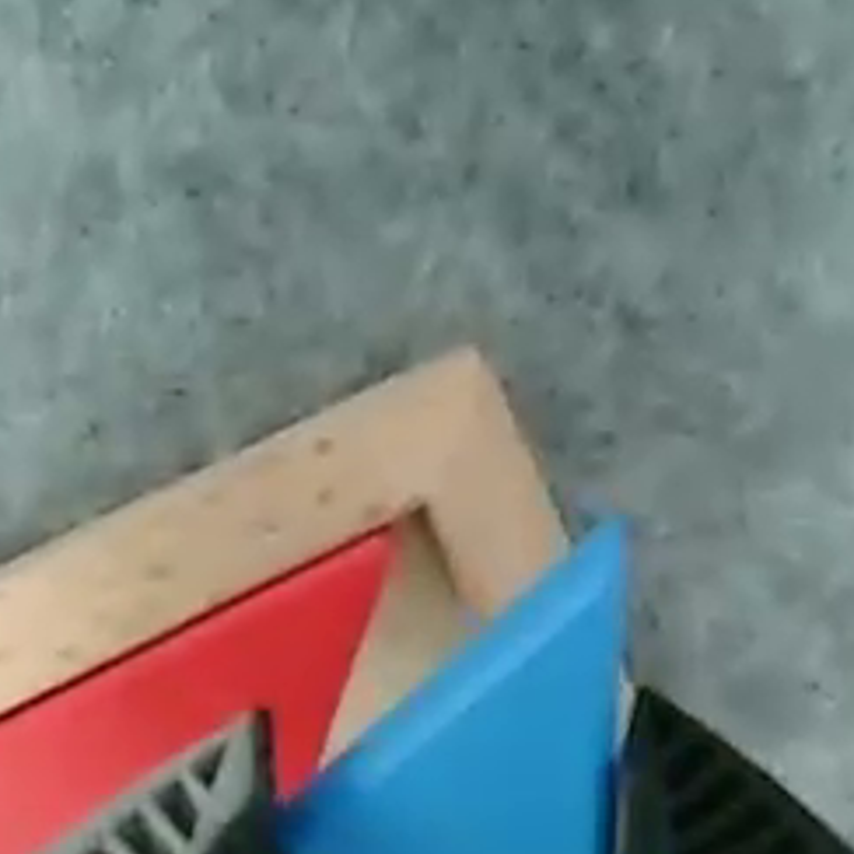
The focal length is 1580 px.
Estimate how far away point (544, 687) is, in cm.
11.4
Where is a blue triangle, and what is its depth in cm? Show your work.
Position in the image: (446, 834)
Opposite edges: (289, 813), (607, 833)
Span in the image = √((607 - 289)² + (833 - 813)²) = 319 px
Real span ≈ 2.4 cm
Distance = focal length × real span / span in the image = 1580 × 2.4 / 319 = 11.9 cm
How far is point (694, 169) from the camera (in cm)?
14.3
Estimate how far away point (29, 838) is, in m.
0.131
